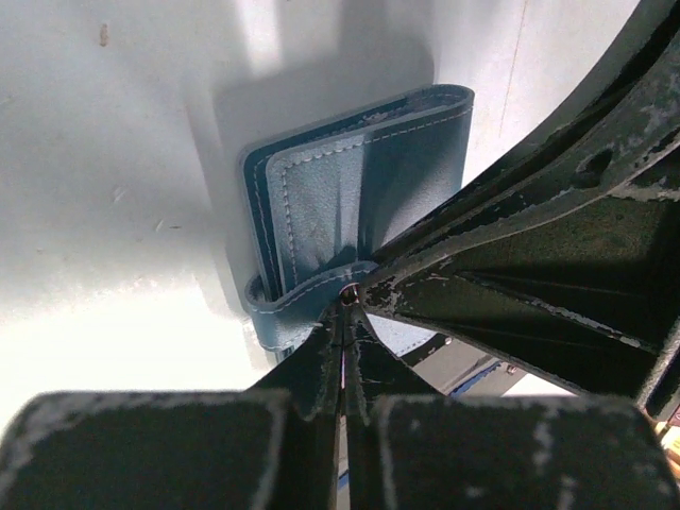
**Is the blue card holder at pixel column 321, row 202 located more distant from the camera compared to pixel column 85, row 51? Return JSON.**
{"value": true}

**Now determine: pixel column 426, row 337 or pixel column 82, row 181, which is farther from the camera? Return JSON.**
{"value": "pixel column 426, row 337"}

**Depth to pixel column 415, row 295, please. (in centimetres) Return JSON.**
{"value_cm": 13.6}

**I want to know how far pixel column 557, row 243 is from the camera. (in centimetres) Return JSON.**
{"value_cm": 10.9}

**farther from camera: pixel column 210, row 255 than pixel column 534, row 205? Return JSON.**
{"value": true}

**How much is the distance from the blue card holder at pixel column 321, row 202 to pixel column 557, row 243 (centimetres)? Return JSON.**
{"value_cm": 6.1}

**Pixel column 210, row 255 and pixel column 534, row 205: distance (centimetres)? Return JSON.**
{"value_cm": 8.5}

